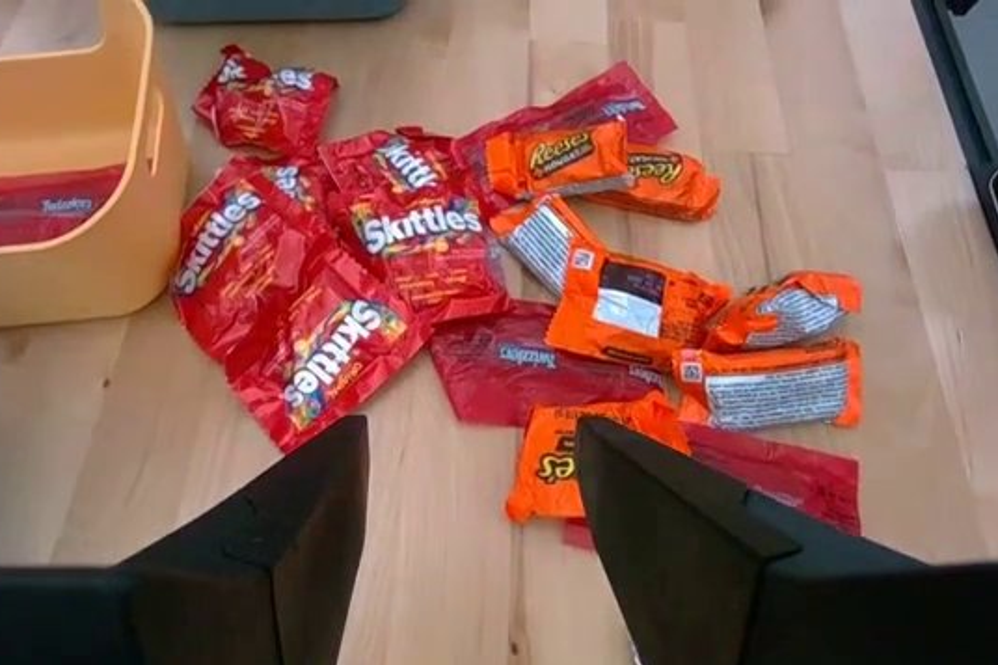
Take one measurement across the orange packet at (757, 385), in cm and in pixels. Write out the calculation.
True span ≈ 7.4 cm
Endpoints: (682, 388), (861, 382)
Span in pixels = √((861 - 682)² + (388 - 382)²) = 179 px
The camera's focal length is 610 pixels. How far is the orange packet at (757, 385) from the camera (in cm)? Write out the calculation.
Distance from the camera = focal length × true span / span in pixels = 610 × 7.4 / 179 = 25.2 cm
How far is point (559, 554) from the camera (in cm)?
24.1
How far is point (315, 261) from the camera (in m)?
0.281
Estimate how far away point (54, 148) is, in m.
0.330
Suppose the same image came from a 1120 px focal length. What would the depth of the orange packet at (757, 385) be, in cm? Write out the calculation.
Distance from the camera = focal length × true span / span in pixels = 1120 × 7.4 / 179 = 46.3 cm
